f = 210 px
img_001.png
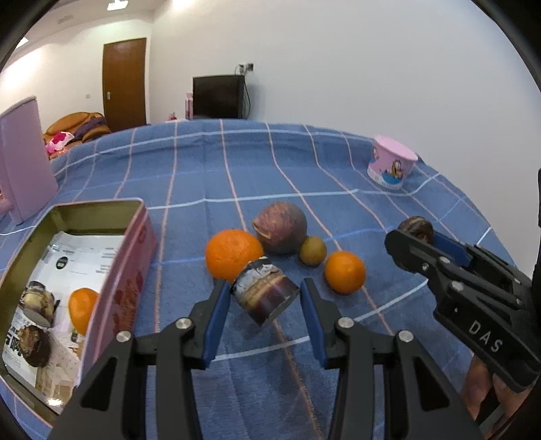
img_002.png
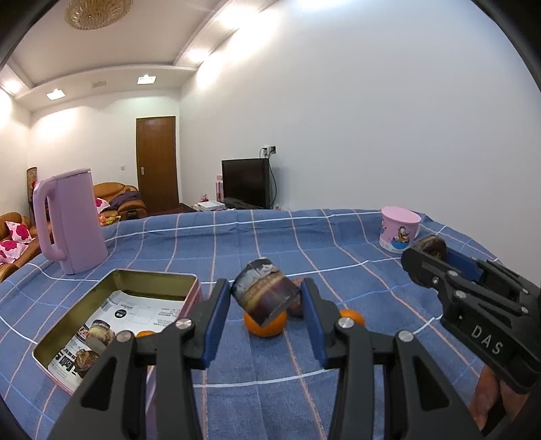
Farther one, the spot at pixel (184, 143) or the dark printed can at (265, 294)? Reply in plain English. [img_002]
Probably the spot at pixel (184, 143).
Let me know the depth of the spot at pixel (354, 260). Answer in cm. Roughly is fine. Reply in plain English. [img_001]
About 16 cm.
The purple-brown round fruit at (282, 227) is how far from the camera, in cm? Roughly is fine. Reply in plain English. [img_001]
Roughly 17 cm.
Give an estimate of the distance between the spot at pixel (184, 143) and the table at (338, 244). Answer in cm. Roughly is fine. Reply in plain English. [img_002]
Best guess: 405 cm.
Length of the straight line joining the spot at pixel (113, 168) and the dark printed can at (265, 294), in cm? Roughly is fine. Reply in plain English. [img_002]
Around 444 cm.
